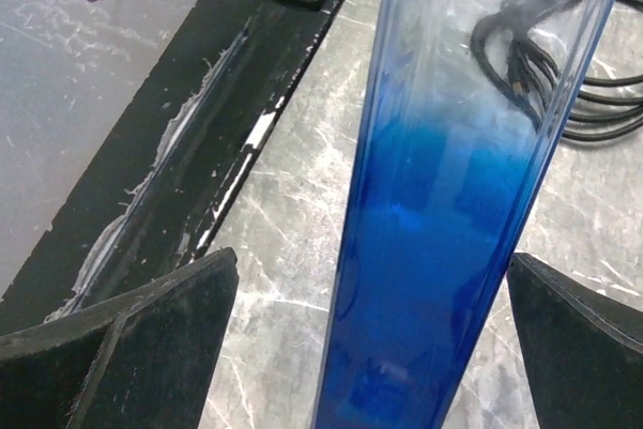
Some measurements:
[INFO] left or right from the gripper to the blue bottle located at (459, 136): Right.
